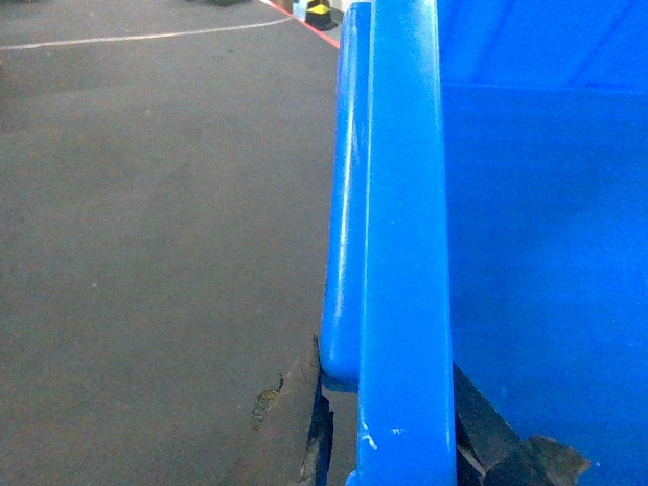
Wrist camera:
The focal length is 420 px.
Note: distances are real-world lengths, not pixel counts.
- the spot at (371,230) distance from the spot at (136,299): 0.450 m
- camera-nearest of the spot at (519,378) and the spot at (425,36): the spot at (425,36)
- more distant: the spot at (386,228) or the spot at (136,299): the spot at (136,299)
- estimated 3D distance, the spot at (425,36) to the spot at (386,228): 0.049 m
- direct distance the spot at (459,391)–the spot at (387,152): 0.048 m
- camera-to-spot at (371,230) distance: 0.076 m
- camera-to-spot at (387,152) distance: 0.082 m
